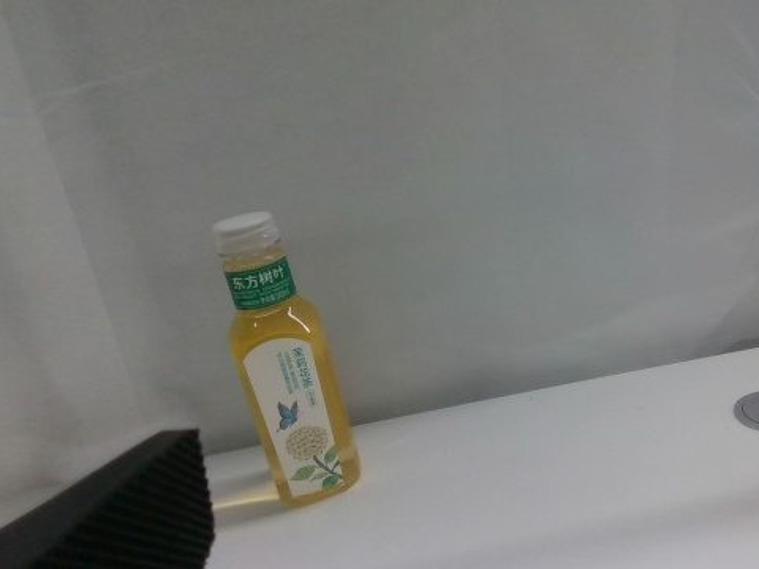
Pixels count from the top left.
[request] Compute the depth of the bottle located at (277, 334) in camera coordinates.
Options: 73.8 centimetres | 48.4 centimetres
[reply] 48.4 centimetres
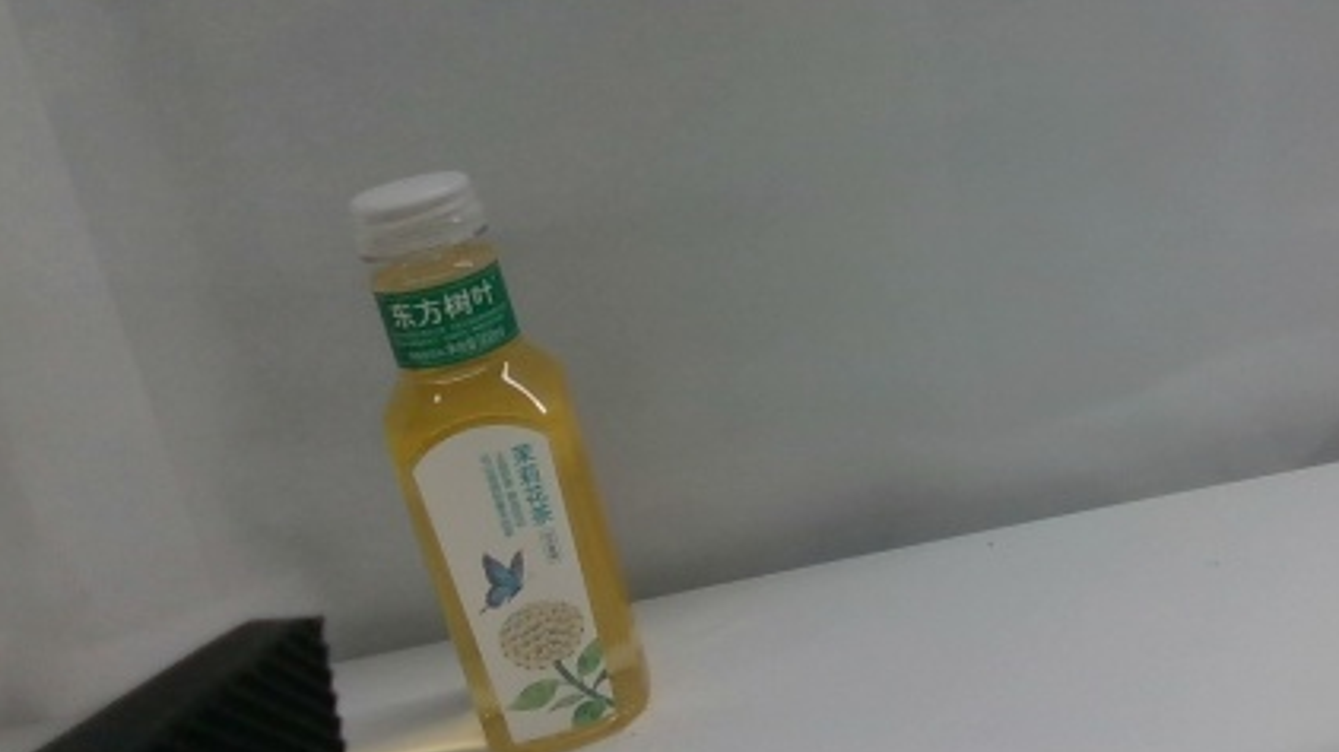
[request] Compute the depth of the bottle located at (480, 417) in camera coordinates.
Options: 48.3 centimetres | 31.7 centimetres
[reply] 48.3 centimetres
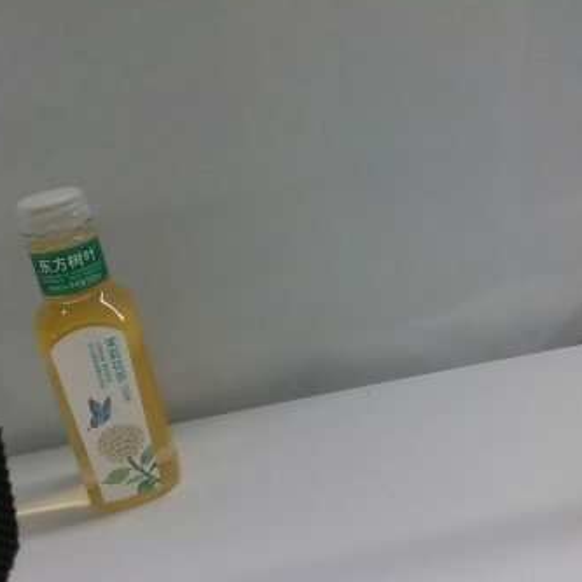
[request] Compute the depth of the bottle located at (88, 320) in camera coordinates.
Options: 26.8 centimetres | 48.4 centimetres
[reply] 48.4 centimetres
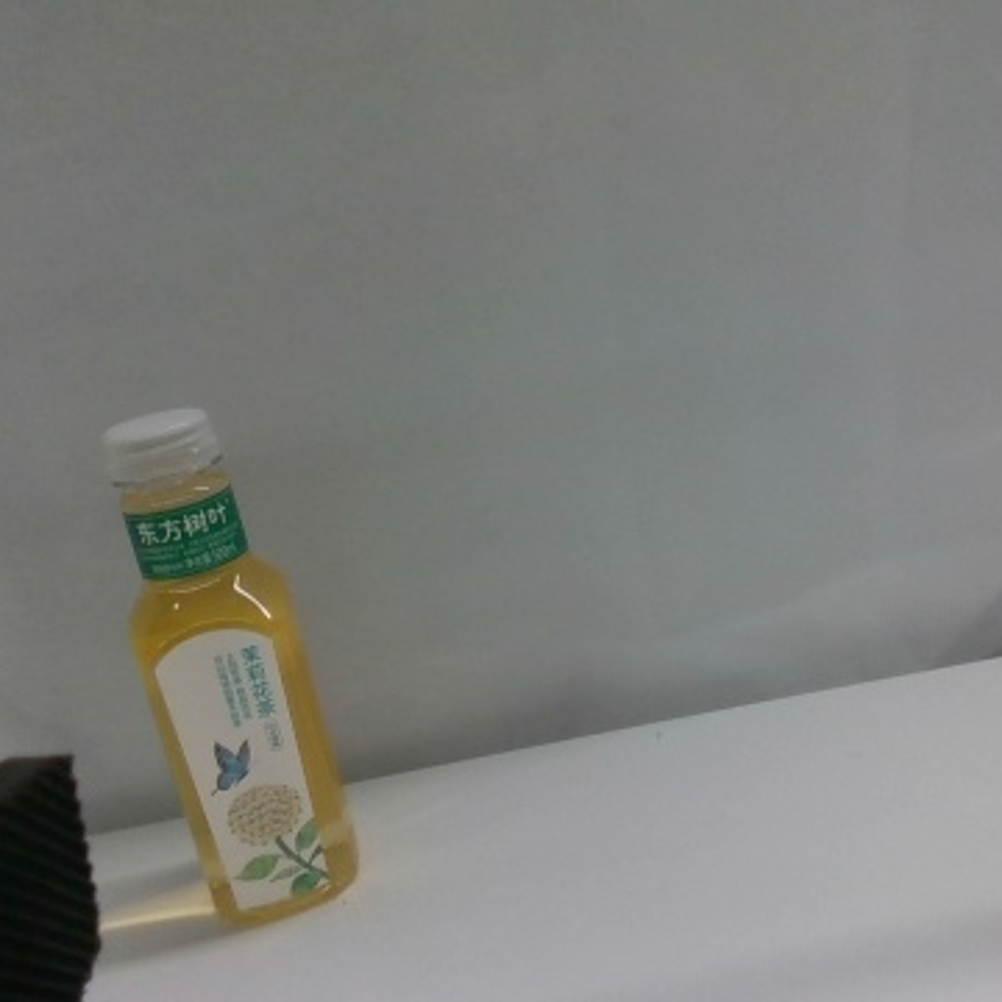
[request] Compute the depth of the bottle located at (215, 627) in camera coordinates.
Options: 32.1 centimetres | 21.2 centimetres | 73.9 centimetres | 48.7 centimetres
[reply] 48.7 centimetres
